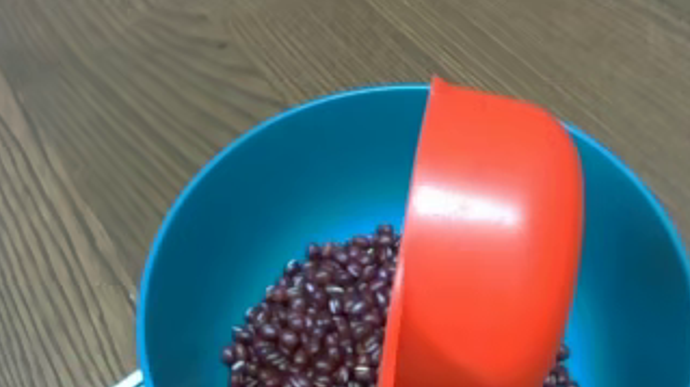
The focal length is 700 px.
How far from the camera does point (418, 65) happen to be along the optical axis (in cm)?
42.3

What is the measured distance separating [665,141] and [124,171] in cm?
29.2

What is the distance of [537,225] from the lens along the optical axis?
0.374ft

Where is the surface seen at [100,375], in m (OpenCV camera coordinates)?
(-0.105, 0.079, 0.306)

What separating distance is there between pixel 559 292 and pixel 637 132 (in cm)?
30.1

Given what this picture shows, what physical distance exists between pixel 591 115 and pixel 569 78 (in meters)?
0.03

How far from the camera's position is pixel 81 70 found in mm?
430

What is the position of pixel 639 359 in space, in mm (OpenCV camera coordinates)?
(98, 55, 222)

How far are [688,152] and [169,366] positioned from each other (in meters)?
0.30

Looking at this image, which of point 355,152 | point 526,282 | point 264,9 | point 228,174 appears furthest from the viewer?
point 264,9

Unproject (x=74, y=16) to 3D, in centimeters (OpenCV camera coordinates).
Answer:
(-16.7, -10.9, 46.2)

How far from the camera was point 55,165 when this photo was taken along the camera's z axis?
383mm

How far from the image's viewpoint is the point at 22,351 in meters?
0.32

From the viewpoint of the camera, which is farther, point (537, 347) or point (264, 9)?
point (264, 9)

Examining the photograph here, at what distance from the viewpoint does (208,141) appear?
390 mm

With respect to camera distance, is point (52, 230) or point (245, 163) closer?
point (245, 163)

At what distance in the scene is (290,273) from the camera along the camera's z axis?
277 mm

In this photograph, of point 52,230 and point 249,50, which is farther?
point 249,50

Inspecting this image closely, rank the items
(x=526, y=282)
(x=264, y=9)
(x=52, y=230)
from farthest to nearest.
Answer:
(x=264, y=9) → (x=52, y=230) → (x=526, y=282)

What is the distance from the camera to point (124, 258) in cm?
34.4

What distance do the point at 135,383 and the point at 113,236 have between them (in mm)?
94

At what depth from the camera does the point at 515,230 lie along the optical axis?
0.11 meters

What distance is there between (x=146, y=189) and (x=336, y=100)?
153 mm
